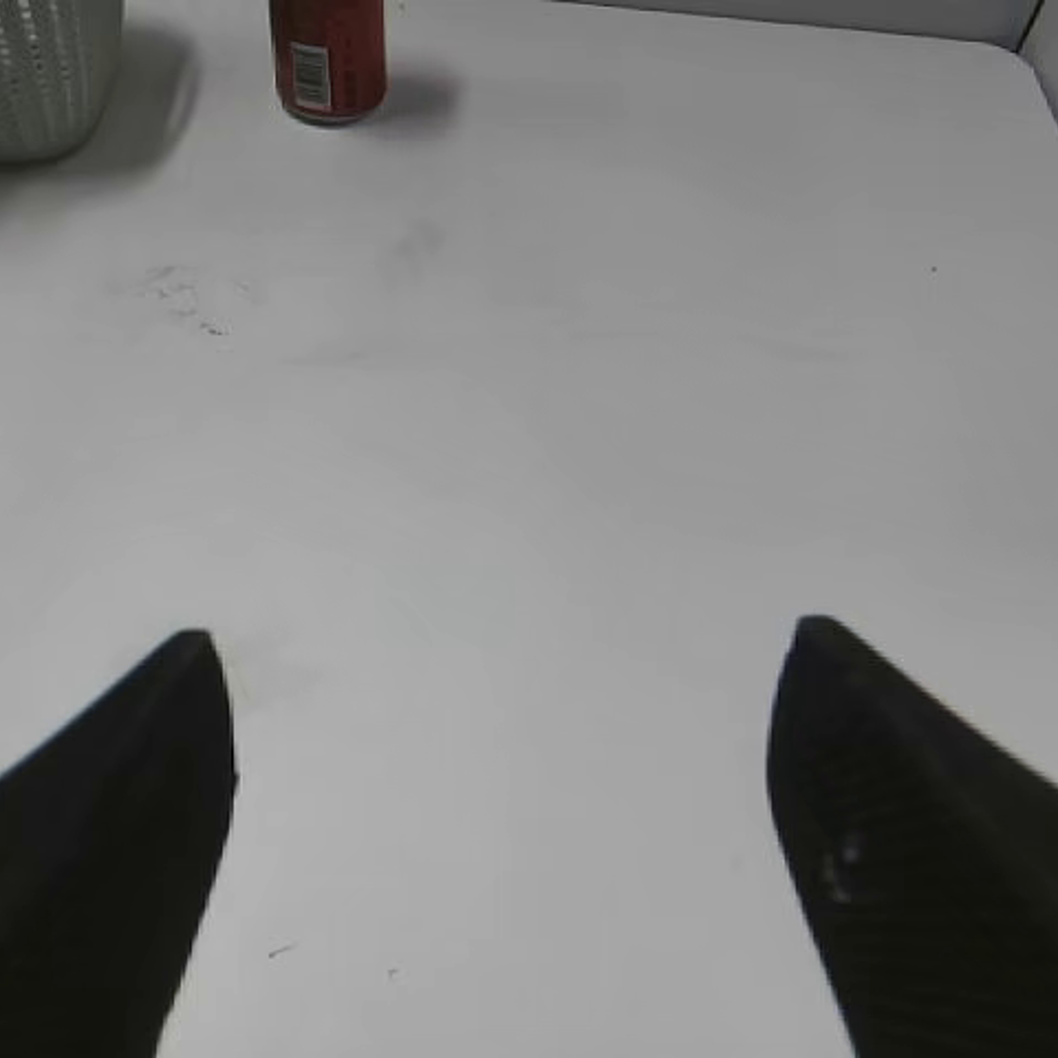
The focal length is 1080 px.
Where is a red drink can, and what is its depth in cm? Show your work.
Position in the image: (331, 56)
Endpoints: (276, 61), (384, 61)
Apparent size = 384 - 276 = 108 px
Actual size ≈ 5.1 cm
Distance = focal length × actual size / apparent size = 1080 × 5.1 / 108 = 51.0 cm
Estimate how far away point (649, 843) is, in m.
0.33
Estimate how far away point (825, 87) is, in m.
0.59
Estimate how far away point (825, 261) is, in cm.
50.0
